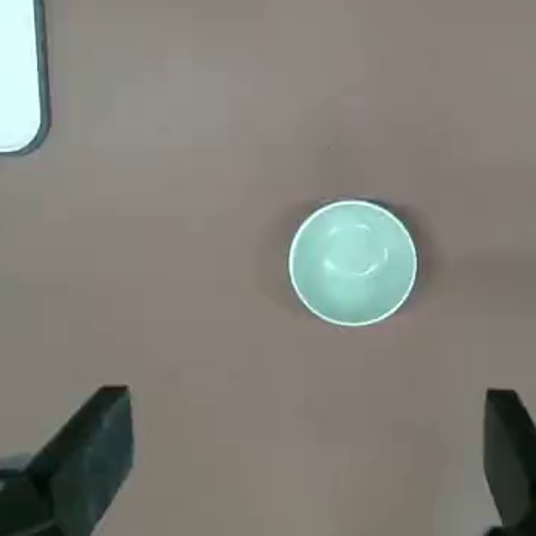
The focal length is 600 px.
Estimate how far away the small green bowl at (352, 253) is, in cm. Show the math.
True span ≈ 12.4 cm
Opposite edges: (288, 263), (415, 263)
Span in pixels = 415 − 288 = 127 px
Depth = focal length × true span ÷ span in pixels = 600 × 12.4 ÷ 127 = 58.6 cm
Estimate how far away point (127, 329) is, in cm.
64.2
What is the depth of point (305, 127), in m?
0.612
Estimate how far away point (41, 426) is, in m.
0.659
